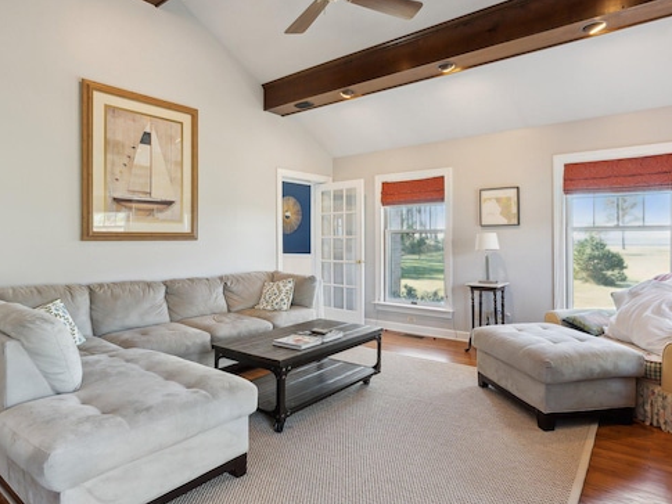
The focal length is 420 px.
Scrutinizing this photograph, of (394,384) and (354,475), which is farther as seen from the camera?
(394,384)

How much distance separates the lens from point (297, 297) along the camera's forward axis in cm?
460

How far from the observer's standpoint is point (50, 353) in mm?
1944

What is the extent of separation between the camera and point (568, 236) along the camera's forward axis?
14.6ft

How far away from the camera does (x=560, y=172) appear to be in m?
4.44

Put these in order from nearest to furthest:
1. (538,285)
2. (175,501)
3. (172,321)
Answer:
(175,501) → (172,321) → (538,285)

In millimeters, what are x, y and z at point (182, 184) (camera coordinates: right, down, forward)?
(-1560, -685, 4298)

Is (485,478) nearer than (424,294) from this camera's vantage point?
Yes

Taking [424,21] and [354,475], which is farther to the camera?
[424,21]

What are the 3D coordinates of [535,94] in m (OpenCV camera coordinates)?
(2.01, -1.58, 4.19)

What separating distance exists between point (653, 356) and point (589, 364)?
55 centimetres

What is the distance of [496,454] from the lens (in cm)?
236

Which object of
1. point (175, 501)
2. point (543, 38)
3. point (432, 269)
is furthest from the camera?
point (432, 269)

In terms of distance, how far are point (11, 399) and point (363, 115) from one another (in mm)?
4502

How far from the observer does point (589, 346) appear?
277 cm

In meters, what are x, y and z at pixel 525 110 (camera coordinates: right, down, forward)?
(2.01, -1.50, 4.41)

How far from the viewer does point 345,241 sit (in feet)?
19.2

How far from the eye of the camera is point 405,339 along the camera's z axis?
514cm

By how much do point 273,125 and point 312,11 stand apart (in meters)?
2.66

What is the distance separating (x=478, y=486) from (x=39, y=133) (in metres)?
3.87

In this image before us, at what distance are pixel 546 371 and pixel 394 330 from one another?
10.2 feet

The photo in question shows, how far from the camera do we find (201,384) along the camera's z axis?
6.92ft

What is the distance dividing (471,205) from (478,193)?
17 centimetres
